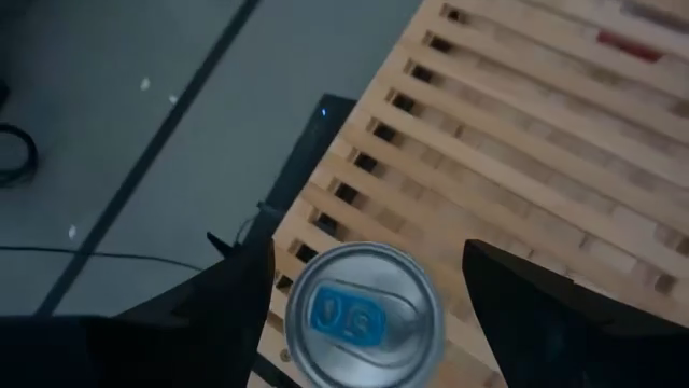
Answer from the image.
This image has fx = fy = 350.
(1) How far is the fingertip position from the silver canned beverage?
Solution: 2.2 cm.
